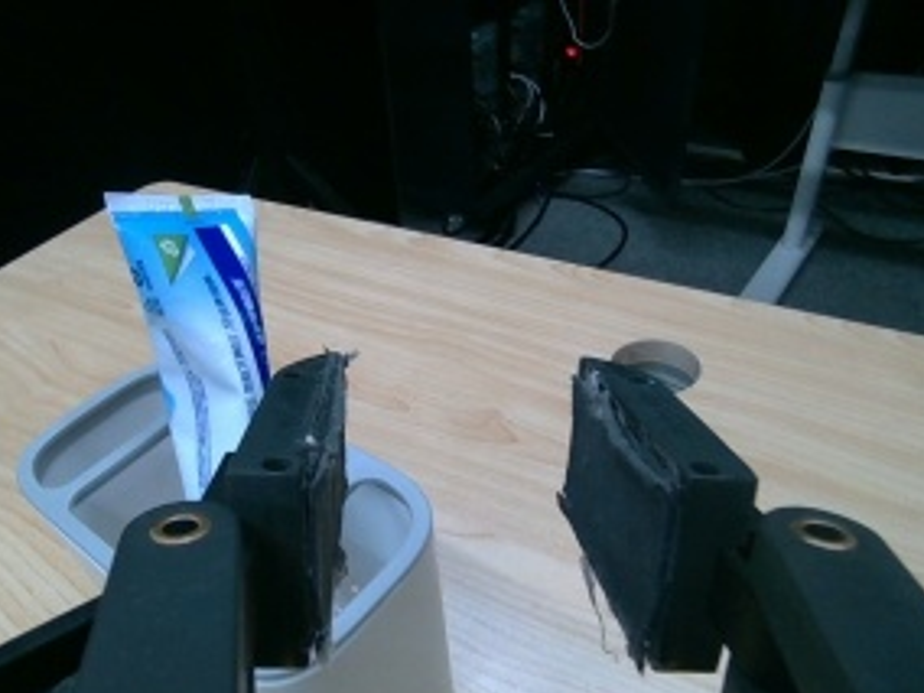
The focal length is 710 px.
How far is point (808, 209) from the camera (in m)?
1.474
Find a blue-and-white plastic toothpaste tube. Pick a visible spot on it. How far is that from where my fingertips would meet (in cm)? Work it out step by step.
Where the fingertips would meet: pixel (457, 444), depth ≈ 11.2 cm
Blue-and-white plastic toothpaste tube: pixel (187, 235), depth ≈ 22.4 cm
Forward = object depth - fingertip depth = 22.4 - 11.2 = 11.2 cm
Right of the fingertips ≈ -7.7 cm
Down from the fingertips ≈ -5.8 cm
Distance = √(forward² + right² + down²) = √(11.2² + (-7.7)² + (-5.8)²) = 14.8 cm
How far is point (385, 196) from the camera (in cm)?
176.5
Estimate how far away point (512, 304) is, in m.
0.473
